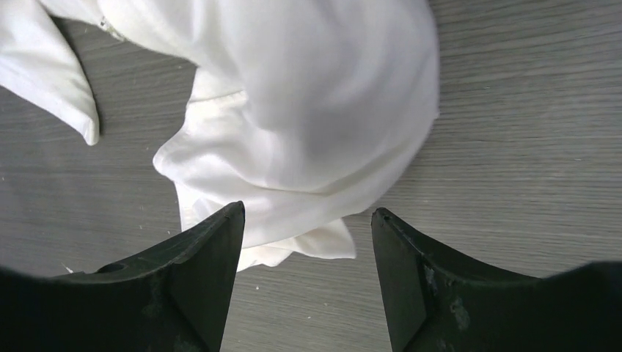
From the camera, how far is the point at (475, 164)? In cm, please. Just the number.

16.9

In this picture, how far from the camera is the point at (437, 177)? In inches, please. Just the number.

7.1

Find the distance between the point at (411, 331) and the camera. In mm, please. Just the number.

91

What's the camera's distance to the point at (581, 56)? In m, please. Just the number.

0.138

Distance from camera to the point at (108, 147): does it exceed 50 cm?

No.

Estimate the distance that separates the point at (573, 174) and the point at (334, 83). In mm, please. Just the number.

127

